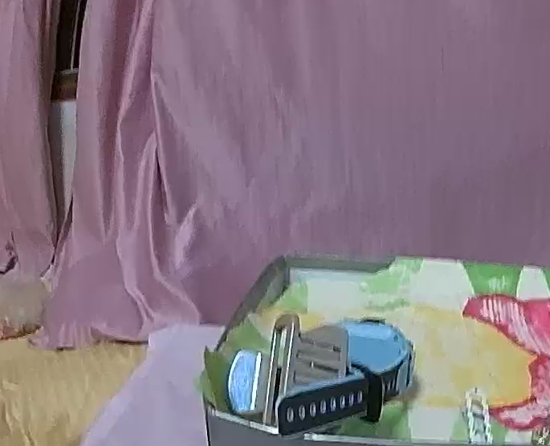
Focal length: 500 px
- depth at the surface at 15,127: 50 in
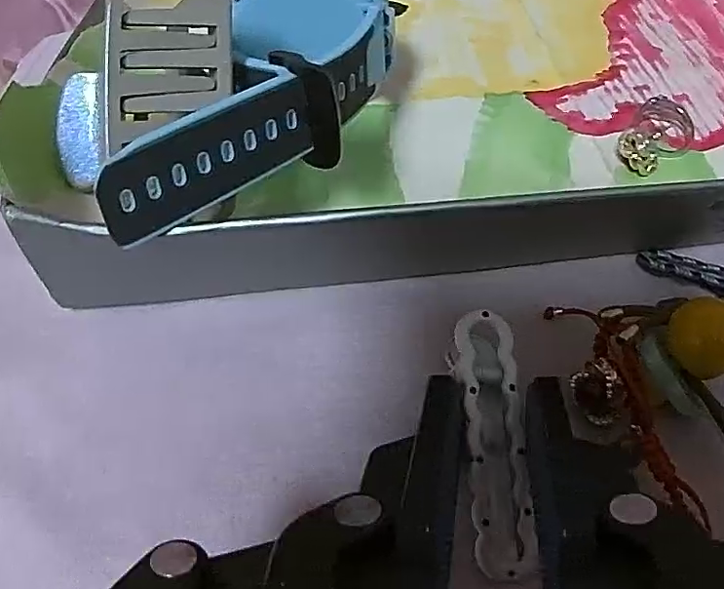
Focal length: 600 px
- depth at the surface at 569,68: 8 in
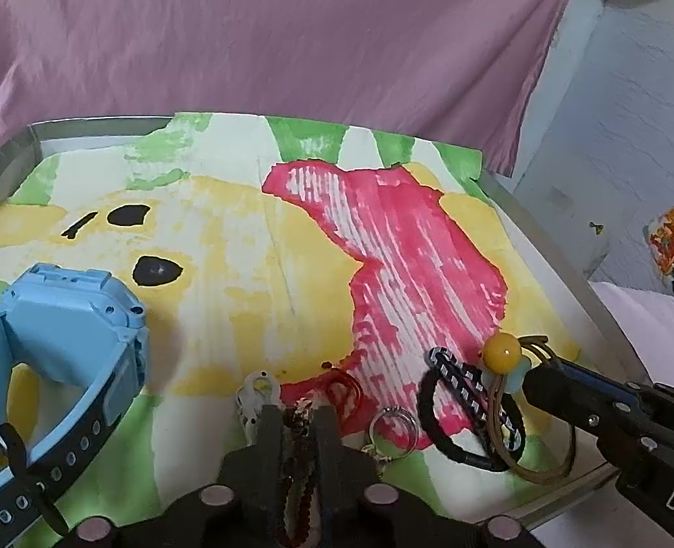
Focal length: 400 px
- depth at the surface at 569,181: 45 in
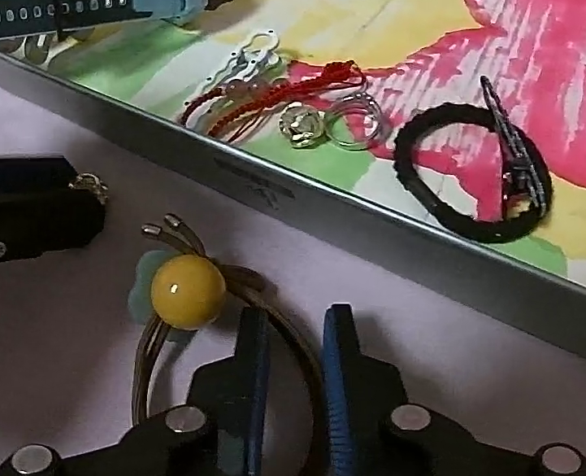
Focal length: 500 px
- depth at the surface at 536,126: 7 in
